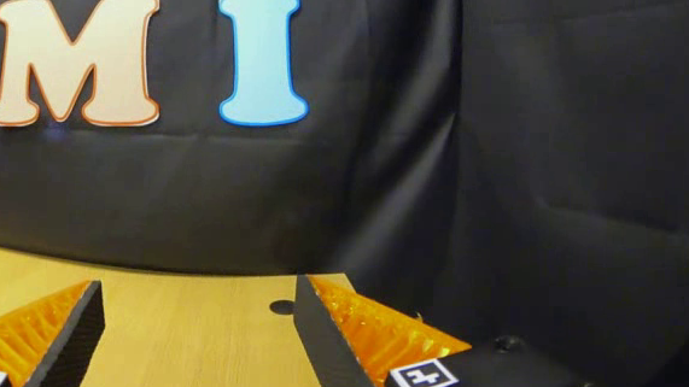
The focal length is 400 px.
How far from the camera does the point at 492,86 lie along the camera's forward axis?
0.792 m

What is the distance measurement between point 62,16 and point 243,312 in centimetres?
75.6

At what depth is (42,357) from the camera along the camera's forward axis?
3.14 inches

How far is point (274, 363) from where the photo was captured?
53.8 centimetres

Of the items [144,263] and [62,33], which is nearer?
[62,33]

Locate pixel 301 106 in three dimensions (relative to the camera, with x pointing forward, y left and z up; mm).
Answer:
(740, 83, 192)

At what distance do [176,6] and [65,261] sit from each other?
670 mm

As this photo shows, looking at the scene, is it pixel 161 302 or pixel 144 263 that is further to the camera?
pixel 144 263

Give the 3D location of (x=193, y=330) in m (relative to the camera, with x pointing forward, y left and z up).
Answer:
(0.579, 0.224, -0.270)

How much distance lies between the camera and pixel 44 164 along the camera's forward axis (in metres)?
0.592

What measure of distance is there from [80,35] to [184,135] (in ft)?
1.046

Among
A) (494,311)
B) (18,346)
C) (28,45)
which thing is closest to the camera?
(18,346)

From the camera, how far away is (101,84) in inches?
23.45

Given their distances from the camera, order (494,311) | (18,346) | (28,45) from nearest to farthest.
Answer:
1. (18,346)
2. (28,45)
3. (494,311)

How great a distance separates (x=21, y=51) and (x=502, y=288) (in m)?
1.175

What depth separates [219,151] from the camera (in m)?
0.704

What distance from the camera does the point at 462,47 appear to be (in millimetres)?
838

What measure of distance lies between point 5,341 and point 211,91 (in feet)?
2.237

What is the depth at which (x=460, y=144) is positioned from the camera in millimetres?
889

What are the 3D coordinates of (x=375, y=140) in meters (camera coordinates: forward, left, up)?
(0.830, -0.069, 0.125)

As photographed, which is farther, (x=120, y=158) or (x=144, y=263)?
(x=144, y=263)

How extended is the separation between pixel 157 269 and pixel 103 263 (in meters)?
0.120

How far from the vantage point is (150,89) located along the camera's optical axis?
25.08 inches
